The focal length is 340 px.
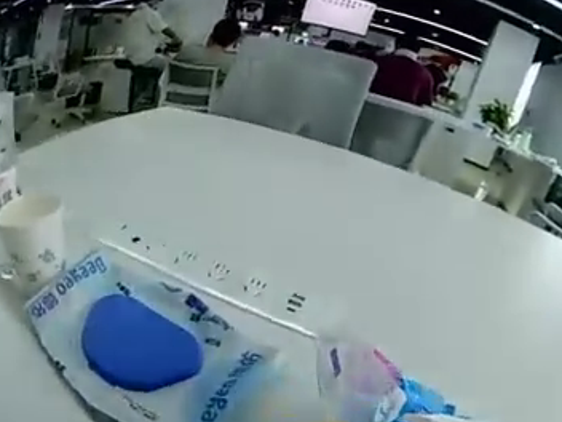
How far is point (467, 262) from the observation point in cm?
46.2

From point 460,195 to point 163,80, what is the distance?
2.62m

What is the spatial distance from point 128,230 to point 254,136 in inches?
20.04

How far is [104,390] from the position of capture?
0.633 ft

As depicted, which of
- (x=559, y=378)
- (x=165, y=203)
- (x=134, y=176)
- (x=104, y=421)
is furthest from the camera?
(x=134, y=176)

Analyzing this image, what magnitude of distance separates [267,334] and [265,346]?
3.1 cm

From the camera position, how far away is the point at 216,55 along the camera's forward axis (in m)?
2.56

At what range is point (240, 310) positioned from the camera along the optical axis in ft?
0.99

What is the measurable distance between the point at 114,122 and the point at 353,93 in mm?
690

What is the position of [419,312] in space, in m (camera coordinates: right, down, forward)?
(0.152, 0.110, 0.339)

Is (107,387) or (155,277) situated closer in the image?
(107,387)

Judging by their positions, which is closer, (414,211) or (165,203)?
(165,203)

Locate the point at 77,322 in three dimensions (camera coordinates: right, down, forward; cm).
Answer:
(-18.0, 8.2, 24.3)

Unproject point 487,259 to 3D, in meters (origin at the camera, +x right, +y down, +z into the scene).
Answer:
(0.342, 0.071, 0.485)

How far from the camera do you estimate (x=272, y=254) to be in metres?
0.39

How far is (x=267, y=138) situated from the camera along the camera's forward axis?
83.9 cm

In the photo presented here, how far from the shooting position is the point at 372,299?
1.140ft

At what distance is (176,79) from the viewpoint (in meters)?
2.61

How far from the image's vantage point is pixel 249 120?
1.08 meters

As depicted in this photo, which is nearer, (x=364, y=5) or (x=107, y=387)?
(x=107, y=387)

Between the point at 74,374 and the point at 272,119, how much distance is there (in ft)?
3.15

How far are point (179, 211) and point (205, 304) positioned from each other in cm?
19.7

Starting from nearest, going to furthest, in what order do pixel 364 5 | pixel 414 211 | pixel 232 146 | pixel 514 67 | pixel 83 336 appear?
pixel 83 336 → pixel 414 211 → pixel 232 146 → pixel 364 5 → pixel 514 67
